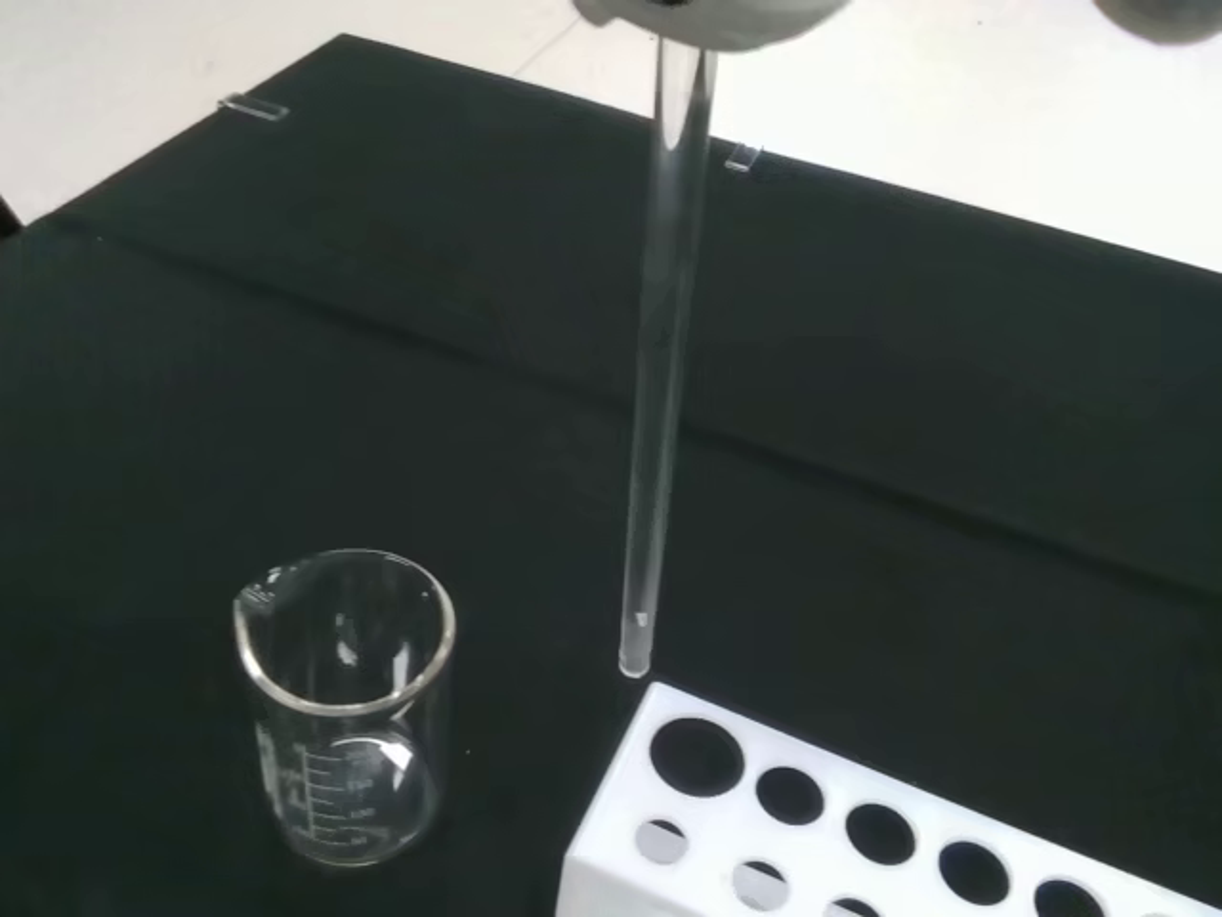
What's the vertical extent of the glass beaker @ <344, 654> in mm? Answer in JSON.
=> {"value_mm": 94}
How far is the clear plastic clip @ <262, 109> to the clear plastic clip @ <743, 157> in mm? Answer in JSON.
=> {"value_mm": 341}
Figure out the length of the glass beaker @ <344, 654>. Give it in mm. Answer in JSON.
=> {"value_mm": 110}
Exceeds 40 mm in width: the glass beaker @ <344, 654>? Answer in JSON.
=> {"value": true}
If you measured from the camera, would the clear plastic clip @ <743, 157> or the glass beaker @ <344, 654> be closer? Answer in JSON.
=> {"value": "glass beaker"}
